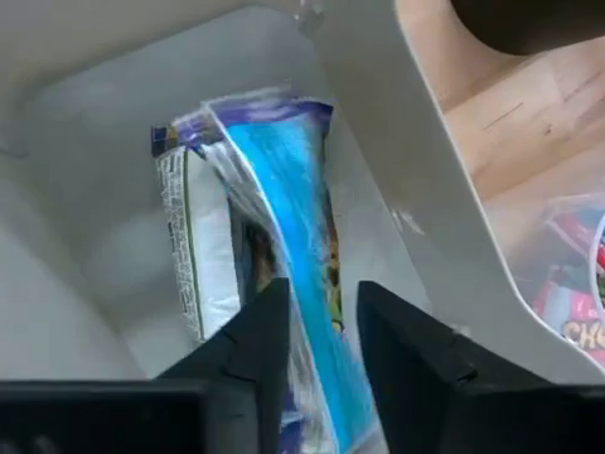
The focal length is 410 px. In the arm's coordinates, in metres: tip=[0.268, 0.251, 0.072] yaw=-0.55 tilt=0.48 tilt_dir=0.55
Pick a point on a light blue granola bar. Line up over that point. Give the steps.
Light blue granola bar: at (298, 216)
Going straight down, the gripper lands at: (318, 297)
Offset right in the picture ≈ -0.006 m
Offset up in the picture ≈ 0.025 m
Picture right, in the arm's axes = (cos(yaw), sin(yaw)) = (cos(-0.55), sin(-0.55)) = (0.853, -0.523)
Picture up, in the arm's axes = (-sin(yaw), cos(yaw)) = (0.523, 0.853)
Move = offset right × picture right + offset up × picture up = -0.006 × (0.853, -0.523) + 0.025 × (0.523, 0.853) = (0.008, 0.024) m
New position = tip + move = (0.268, 0.251) + (0.008, 0.024) = (0.276, 0.275) m
Distance to move = √(0.008² + 0.024²) = 0.025 m
Lined up to begin with (within 0.02 m)? 0.025 ≥ 0.02, so no
